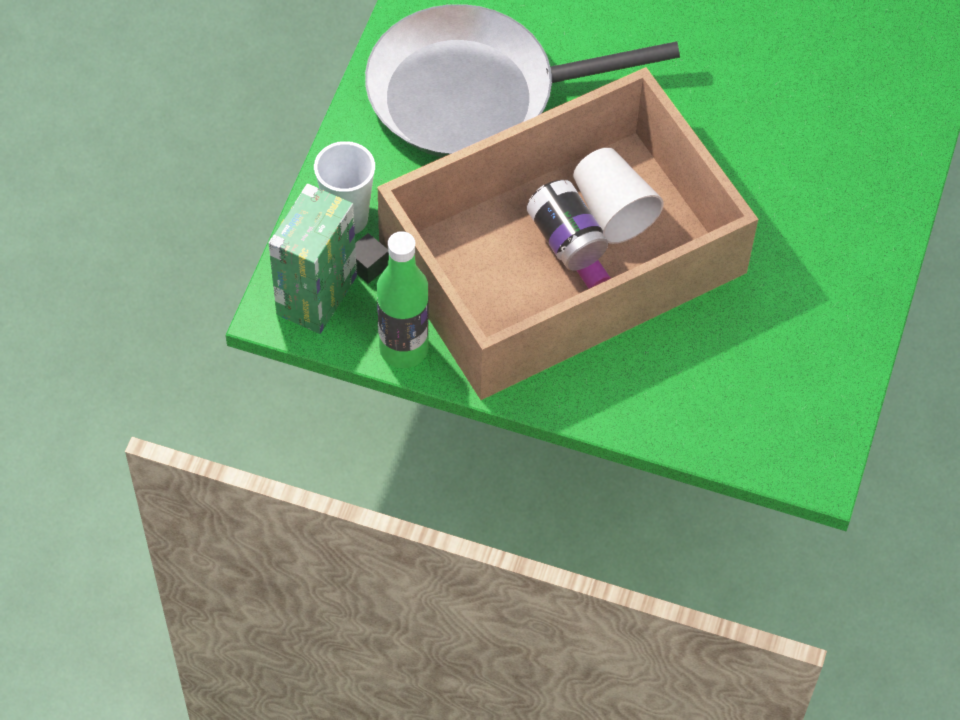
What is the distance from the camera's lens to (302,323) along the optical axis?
2857 mm

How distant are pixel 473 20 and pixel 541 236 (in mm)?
333

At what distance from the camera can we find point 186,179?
12.776 ft

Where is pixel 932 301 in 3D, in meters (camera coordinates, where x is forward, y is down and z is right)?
(3.798, -0.095, 0.734)

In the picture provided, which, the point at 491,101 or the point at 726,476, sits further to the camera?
the point at 491,101

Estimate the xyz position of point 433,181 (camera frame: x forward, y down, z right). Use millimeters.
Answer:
(2858, -218, -57)

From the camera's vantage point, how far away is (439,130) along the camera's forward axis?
3.013m

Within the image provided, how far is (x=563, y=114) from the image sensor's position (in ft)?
9.479

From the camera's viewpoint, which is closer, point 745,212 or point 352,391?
point 745,212

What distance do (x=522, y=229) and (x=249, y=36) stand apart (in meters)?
1.262

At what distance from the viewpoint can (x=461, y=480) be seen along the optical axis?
3.618m

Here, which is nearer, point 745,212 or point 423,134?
point 745,212

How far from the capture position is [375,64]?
302.6 cm

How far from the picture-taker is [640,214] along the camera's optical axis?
293.6cm

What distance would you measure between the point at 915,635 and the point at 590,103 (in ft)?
3.525

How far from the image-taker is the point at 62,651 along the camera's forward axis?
3462 millimetres

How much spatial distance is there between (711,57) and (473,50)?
1.030ft
